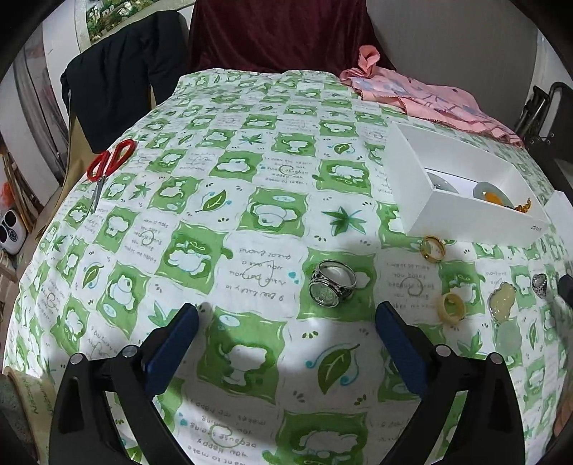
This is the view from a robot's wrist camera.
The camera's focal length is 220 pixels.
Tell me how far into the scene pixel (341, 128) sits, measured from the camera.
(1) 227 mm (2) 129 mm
(1) 227 mm
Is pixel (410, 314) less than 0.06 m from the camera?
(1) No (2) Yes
(1) No
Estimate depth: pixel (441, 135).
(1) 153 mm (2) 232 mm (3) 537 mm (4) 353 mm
(1) 153 mm
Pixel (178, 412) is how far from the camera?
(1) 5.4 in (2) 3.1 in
(2) 3.1 in
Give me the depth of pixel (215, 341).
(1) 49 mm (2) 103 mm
(2) 103 mm
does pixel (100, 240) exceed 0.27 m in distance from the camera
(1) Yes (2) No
(2) No
